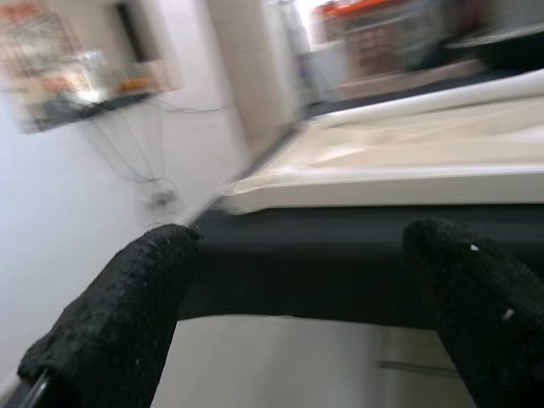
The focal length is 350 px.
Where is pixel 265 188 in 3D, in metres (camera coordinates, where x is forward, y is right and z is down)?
(0.478, -0.017, -0.021)

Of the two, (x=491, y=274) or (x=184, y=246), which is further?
(x=184, y=246)

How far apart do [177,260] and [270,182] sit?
401mm

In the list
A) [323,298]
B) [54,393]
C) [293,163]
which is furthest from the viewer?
[293,163]

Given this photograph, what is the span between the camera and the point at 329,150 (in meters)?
0.628

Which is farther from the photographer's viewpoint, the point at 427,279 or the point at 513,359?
the point at 427,279

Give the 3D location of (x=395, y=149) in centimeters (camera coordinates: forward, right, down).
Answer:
(52.3, 17.9, -8.3)

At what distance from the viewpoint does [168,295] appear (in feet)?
0.256

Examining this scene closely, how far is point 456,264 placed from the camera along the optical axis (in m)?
0.076

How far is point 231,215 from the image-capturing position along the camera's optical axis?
1.620ft

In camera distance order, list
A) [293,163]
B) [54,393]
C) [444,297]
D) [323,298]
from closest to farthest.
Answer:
[54,393]
[444,297]
[323,298]
[293,163]

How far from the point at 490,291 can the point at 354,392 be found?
0.984m

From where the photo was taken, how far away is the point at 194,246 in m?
0.098

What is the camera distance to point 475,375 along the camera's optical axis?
0.070 meters

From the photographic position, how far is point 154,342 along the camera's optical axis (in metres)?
0.070

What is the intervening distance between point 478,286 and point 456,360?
0.020 metres

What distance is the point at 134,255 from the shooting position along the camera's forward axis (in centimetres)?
7.4

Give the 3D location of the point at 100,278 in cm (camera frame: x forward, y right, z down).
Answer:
(7.0, -3.6, 1.5)

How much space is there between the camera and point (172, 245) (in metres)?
0.085

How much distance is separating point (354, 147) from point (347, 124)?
0.105 m

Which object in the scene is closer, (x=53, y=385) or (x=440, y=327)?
(x=53, y=385)

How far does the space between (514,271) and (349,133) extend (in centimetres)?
63.4

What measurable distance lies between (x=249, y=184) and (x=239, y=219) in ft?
0.179
